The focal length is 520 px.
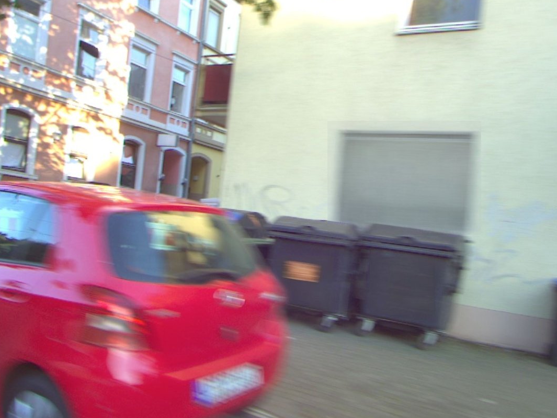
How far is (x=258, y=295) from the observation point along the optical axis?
10.3 ft

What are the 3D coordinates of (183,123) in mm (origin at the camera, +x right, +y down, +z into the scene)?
(-4522, -3925, 25148)

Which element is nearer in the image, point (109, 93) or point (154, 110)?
point (109, 93)

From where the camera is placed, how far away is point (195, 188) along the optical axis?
89.9 feet

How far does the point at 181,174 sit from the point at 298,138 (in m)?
17.4

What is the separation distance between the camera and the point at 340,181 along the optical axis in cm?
837

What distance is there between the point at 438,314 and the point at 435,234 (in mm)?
996

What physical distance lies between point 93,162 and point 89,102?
225 centimetres

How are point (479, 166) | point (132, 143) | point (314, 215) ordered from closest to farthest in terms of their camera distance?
point (479, 166) < point (314, 215) < point (132, 143)

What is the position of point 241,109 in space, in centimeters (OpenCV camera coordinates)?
(-66, -171, 944)

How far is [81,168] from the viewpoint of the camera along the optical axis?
21.3 metres

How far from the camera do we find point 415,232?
669cm

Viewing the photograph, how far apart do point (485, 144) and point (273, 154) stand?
3.48 meters

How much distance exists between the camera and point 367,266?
6791 millimetres

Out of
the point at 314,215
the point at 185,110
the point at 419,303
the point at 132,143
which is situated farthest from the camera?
the point at 185,110

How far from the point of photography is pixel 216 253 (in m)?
3.47

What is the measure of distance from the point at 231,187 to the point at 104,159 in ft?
44.8

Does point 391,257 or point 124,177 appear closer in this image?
point 391,257

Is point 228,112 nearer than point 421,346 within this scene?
No

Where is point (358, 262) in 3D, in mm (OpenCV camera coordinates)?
(1097, 704, 6977)

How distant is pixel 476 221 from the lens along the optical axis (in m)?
7.29

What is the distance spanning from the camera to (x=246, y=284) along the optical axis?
120 inches

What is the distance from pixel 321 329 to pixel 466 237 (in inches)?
96.7
